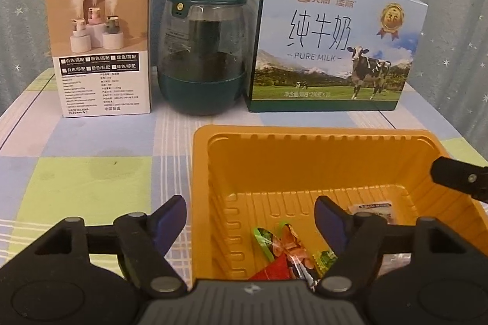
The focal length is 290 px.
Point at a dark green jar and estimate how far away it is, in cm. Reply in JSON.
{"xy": [203, 37], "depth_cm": 33.1}
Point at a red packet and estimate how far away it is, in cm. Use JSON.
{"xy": [277, 271], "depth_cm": 19.7}
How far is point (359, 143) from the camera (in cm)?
28.1
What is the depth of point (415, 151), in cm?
29.8
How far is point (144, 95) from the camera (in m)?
0.37
